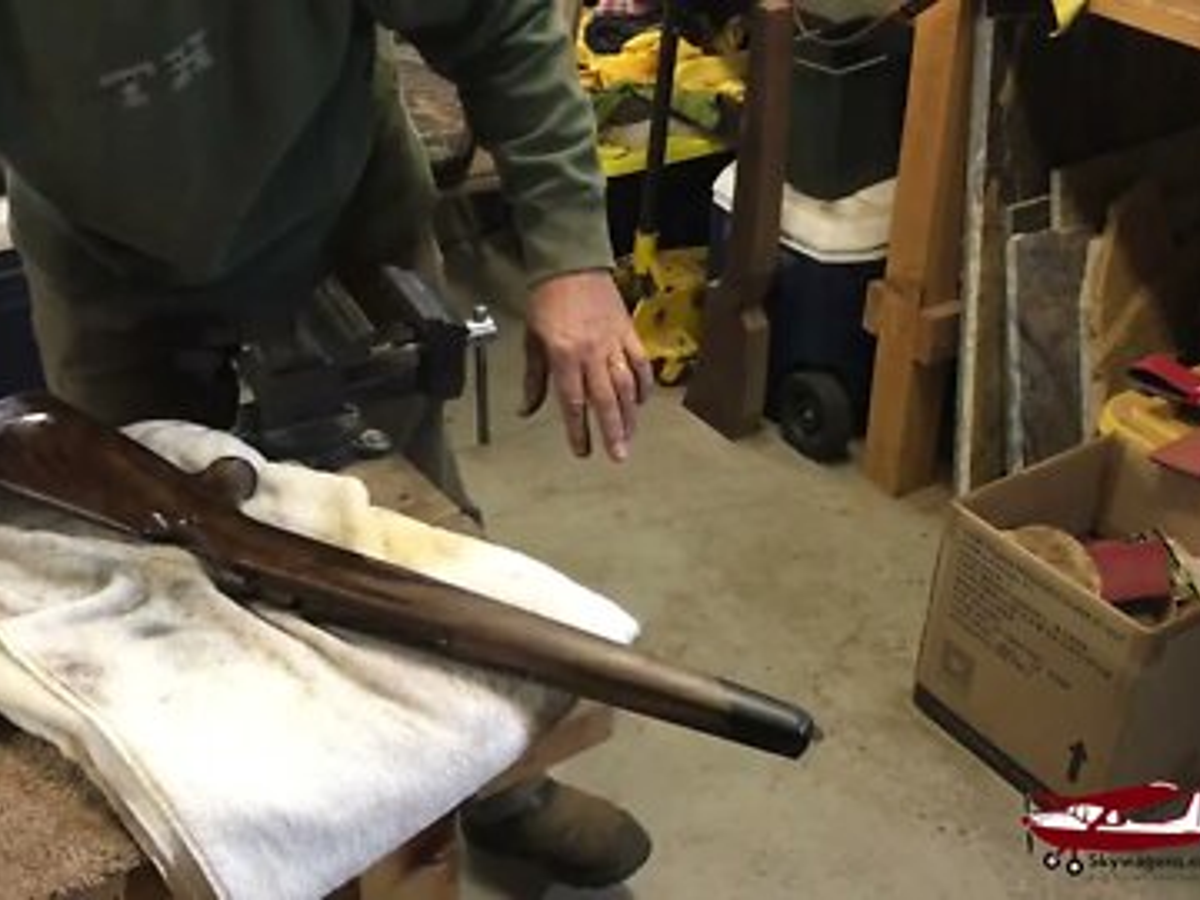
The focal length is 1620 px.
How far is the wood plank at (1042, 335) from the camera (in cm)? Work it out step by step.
Opposite edges: (1048, 228), (1044, 458)
Physical size: about 29.1 cm
Apparent size = sqrt((1048 - 1044)^2 + (458 - 228)^2) = 230 px
Depth = focal length * physical size / apparent size = 1620 * 29.1 / 230 = 205.0 cm
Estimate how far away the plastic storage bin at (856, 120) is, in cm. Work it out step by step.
Opposite edges: (850, 22), (840, 198)
Physical size: about 23.7 cm
Apparent size = sqrt((850 - 840)^2 + (198 - 22)^2) = 176 px
Depth = focal length * physical size / apparent size = 1620 * 23.7 / 176 = 218.1 cm
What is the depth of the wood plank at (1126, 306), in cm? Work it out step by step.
Opposite edges: (1154, 180), (1086, 434)
Physical size: about 32.9 cm
Apparent size = sqrt((1154 - 1086)^2 + (434 - 180)^2) = 263 px
Depth = focal length * physical size / apparent size = 1620 * 32.9 / 263 = 202.7 cm
